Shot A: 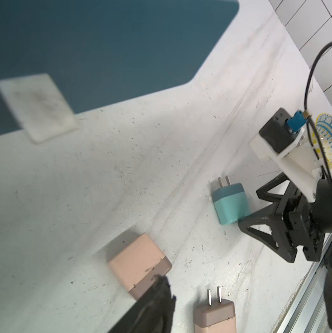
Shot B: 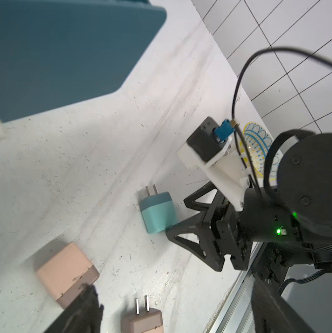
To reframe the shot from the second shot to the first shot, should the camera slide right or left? left
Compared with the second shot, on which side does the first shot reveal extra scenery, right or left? left
